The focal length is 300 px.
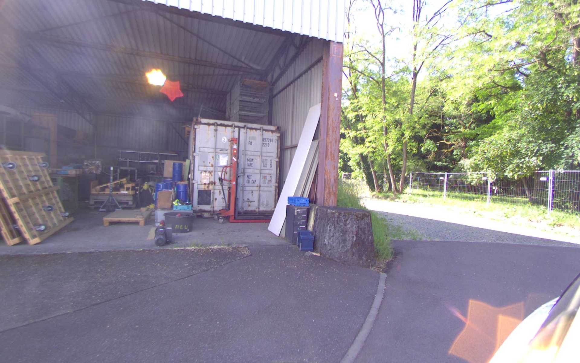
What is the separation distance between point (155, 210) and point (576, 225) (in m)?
13.2

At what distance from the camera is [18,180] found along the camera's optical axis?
5.10 m

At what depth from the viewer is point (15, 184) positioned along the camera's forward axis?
4998 millimetres

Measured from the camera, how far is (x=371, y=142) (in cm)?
2384

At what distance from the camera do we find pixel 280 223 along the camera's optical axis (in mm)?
6476

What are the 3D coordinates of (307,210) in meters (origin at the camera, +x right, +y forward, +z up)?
(0.43, 6.05, -0.64)

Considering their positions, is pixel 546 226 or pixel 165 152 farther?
pixel 165 152

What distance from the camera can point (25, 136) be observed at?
1018cm

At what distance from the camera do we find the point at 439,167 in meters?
46.1

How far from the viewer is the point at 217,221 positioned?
296 inches

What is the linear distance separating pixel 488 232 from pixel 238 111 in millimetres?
8150

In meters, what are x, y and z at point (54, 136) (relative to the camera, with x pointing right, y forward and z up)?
(-8.79, 11.37, 1.50)

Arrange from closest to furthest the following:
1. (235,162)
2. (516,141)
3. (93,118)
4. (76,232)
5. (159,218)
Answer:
(76,232), (159,218), (235,162), (516,141), (93,118)

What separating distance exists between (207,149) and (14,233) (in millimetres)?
4283

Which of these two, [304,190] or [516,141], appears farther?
[516,141]

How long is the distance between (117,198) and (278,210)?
4.91m

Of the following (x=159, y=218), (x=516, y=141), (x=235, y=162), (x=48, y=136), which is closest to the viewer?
(x=159, y=218)

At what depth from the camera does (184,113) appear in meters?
17.5

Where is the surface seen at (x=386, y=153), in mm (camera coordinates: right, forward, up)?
(7511, 22516, 1795)

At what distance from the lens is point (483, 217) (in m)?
12.2

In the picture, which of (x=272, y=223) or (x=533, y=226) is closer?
(x=272, y=223)

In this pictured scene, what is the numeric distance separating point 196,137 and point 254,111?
279 cm

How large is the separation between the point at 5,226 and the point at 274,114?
7454mm
